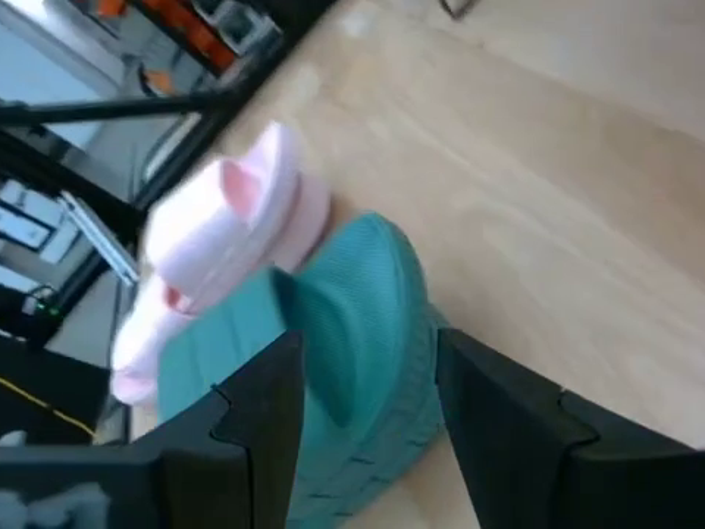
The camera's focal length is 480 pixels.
Query: Fingertips to the pink slide near [241, 219], what's the distance? Use a full sentence.
Result: The distance separating the pink slide near [241, 219] from the fingertips is 21.2 cm.
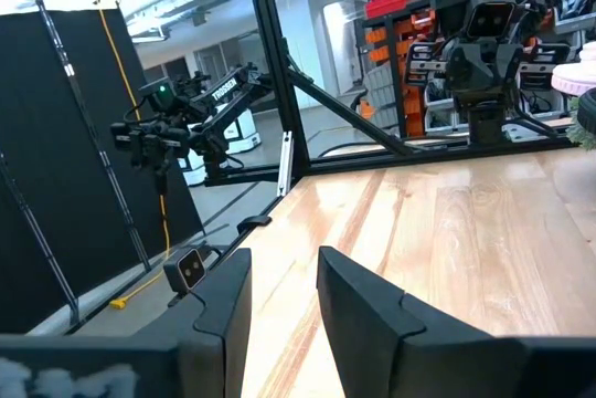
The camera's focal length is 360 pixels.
Query: Fingertips to the pink slide near [576, 76], what's the distance? Use a full sentence.
Result: The distance separating the pink slide near [576, 76] from the fingertips is 34.9 cm.
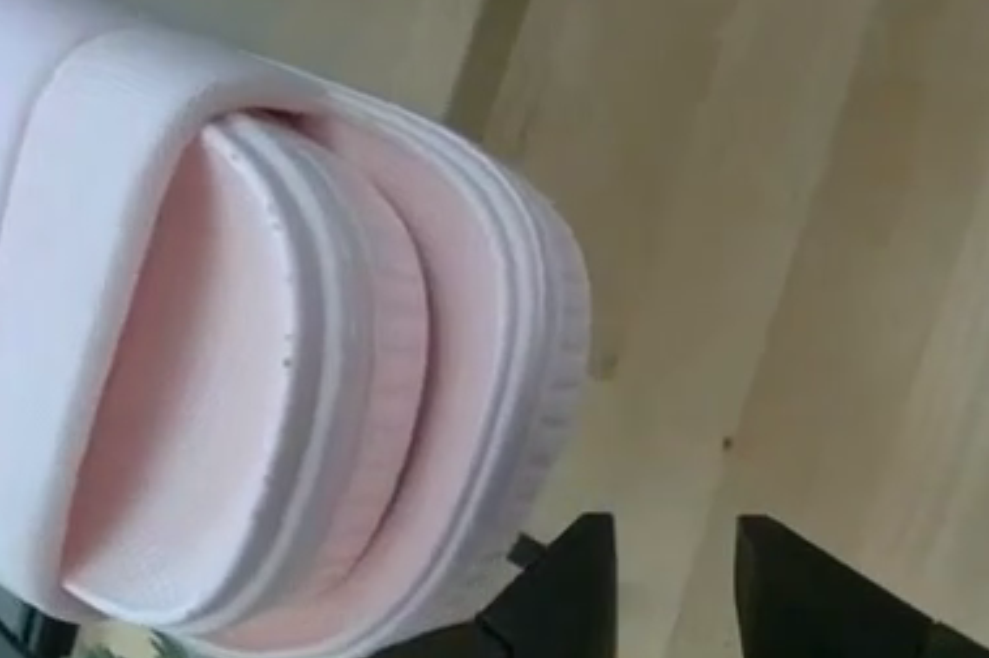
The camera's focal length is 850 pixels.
Query: Fingertips to the pink slide near [176, 301], what's the distance? Use a full sentence.
Result: The distance separating the pink slide near [176, 301] from the fingertips is 7.3 cm.
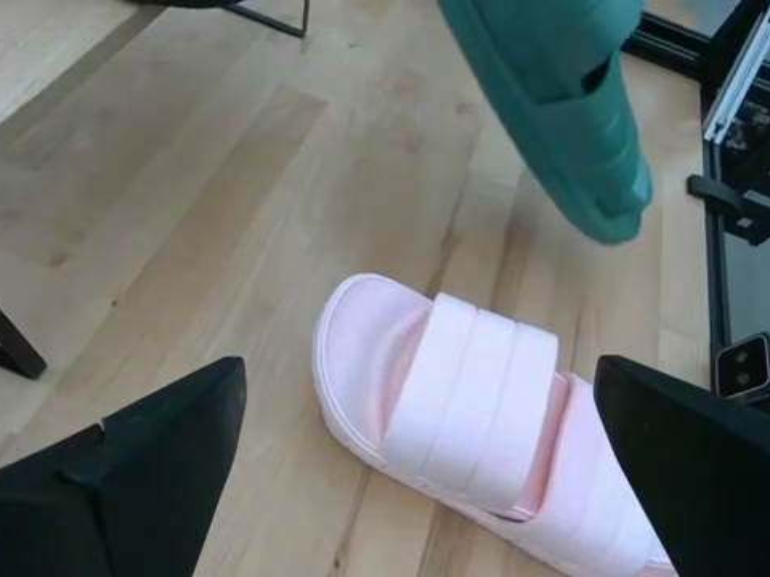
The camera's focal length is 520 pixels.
Query: Fingertips to the pink slide near [451, 407], what's the distance? Use a full sentence.
Result: The distance separating the pink slide near [451, 407] from the fingertips is 15.1 cm.
